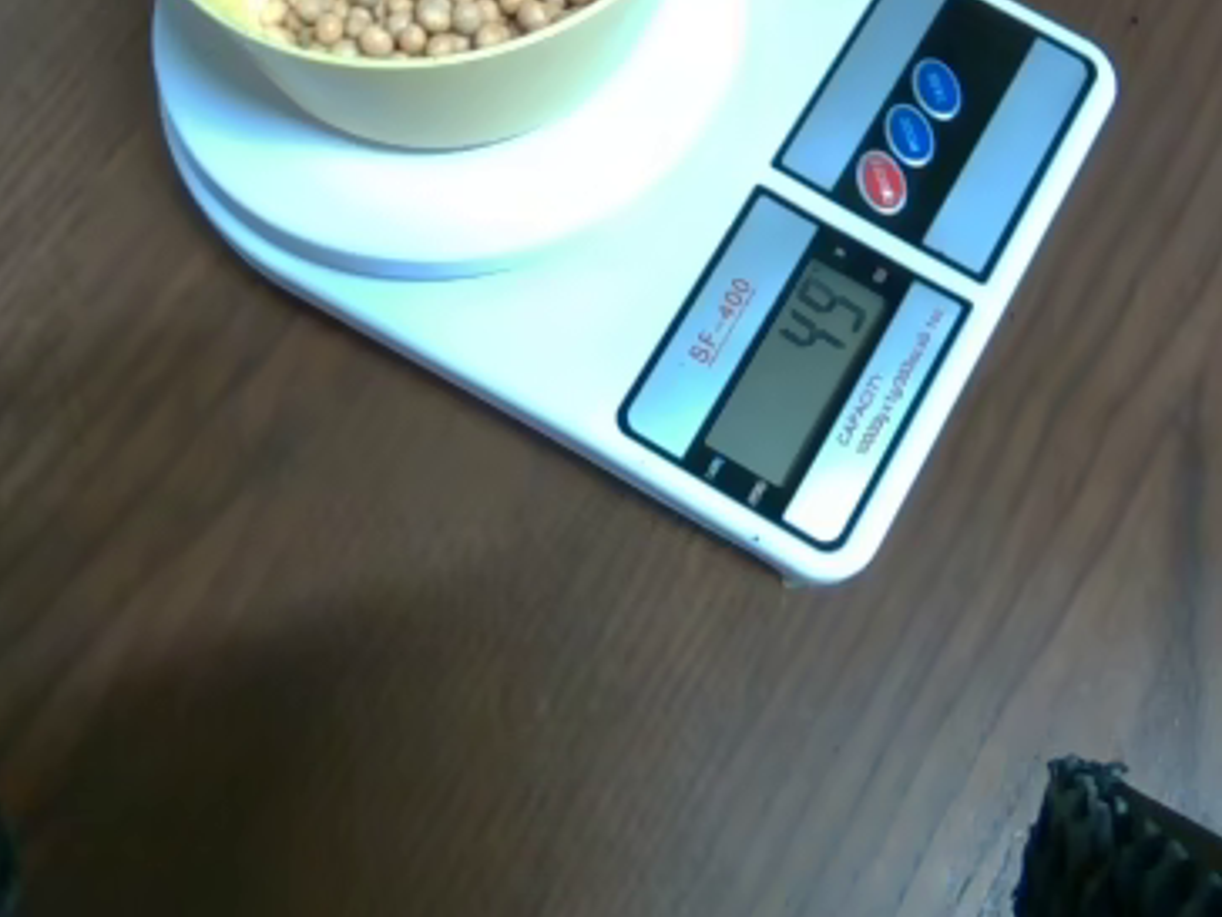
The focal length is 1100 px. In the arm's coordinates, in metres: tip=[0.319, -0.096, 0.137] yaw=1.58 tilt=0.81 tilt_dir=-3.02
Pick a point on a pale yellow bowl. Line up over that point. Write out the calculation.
Pale yellow bowl: at (475, 99)
Spot straight below the gripper: (591, 850)
Error right in the image ≈ -0.019 m
Error up in the image ≈ 0.138 m
Image right, in the arm's axes = (cos(yaw), sin(yaw)) = (cos(1.58), sin(1.58)) = (-0.009, 1.000)
Image up, in the arm's axes = (-sin(yaw), cos(yaw)) = (-1.000, -0.009)
Move = error right × image right + error up × image up = -0.019 × (-0.009, 1.000) + 0.138 × (-1.000, -0.009) = (-0.138, -0.020) m
Goal = tip + move = (0.319, -0.096) + (-0.138, -0.020) = (0.181, -0.116) m
Distance to move = √((-0.138)² + (-0.020)²) = 0.139 m
Lined up already (within 0.02 m)? 0.139 ≥ 0.02, so no
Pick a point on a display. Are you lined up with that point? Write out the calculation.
Display: at (827, 320)
Spot straight below the gripper: (591, 850)
Error right in the image ≈ 0.054 m
Error up in the image ≈ 0.112 m
Image right, in the arm's axes = (cos(yaw), sin(yaw)) = (cos(1.58), sin(1.58)) = (-0.009, 1.000)
Image up, in the arm's axes = (-sin(yaw), cos(yaw)) = (-1.000, -0.009)
Move = error right × image right + error up × image up = 0.054 × (-0.009, 1.000) + 0.112 × (-1.000, -0.009) = (-0.112, 0.053) m
Goal = tip + move = (0.319, -0.096) + (-0.112, 0.053) = (0.207, -0.043) m
Distance to move = √((-0.112)² + 0.053²) = 0.124 m
Lined up (within 0.02 m)? 0.124 ≥ 0.02, so no
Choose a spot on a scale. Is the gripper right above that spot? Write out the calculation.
Scale: at (706, 273)
Spot straight below the gripper: (591, 850)
Error right in the image ≈ 0.028 m
Error up in the image ≈ 0.123 m
Image right, in the arm's axes = (cos(yaw), sin(yaw)) = (cos(1.58), sin(1.58)) = (-0.009, 1.000)
Image up, in the arm's axes = (-sin(yaw), cos(yaw)) = (-1.000, -0.009)
Move = error right × image right + error up × image up = 0.028 × (-0.009, 1.000) + 0.123 × (-1.000, -0.009) = (-0.123, 0.027) m
Goal = tip + move = (0.319, -0.096) + (-0.123, 0.027) = (0.196, -0.069) m
Distance to move = √((-0.123)² + 0.027²) = 0.126 m
Lined up (within 0.02 m)? 0.126 ≥ 0.02, so no
